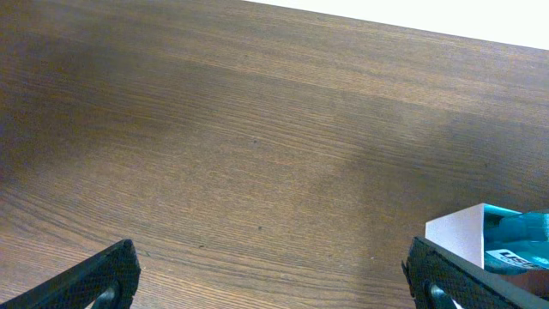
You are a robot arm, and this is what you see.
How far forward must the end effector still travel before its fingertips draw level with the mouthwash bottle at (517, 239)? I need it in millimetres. 89 millimetres from the fingertips.
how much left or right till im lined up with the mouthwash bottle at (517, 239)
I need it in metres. From here, 0.184 metres right.
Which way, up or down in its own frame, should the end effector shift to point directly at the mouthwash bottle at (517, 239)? The gripper should go down.
